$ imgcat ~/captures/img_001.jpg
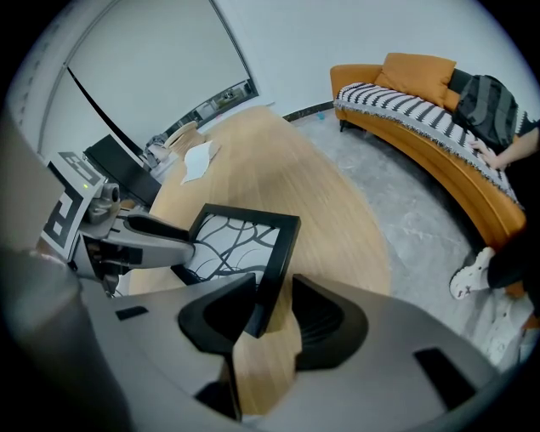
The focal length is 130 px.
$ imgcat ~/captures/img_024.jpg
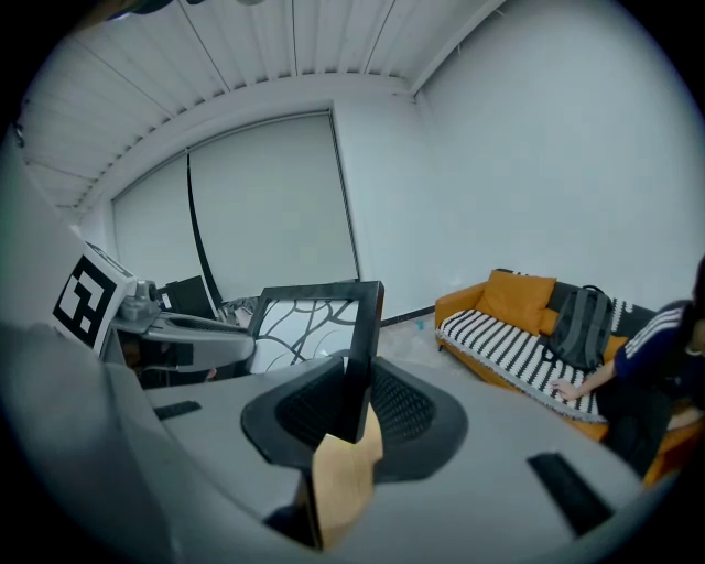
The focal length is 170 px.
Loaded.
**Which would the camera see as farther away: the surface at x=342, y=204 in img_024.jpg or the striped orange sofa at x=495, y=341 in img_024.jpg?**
The surface at x=342, y=204 in img_024.jpg is farther.

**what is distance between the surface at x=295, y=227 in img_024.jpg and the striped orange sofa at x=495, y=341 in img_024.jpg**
Close to 188.7 centimeters.

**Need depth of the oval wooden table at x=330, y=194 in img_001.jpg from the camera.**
13.2 centimeters from the camera.

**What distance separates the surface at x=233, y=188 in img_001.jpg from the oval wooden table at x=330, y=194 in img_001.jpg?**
Just about 14.8 centimeters.

